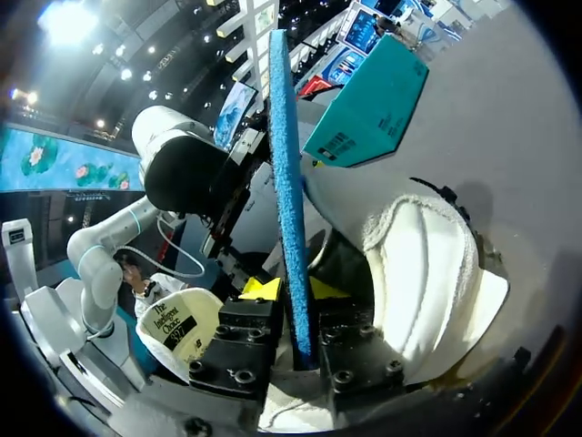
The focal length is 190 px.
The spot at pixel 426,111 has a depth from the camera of 252mm.
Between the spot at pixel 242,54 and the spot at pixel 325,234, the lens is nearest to the spot at pixel 325,234.
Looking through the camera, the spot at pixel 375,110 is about 290mm away.
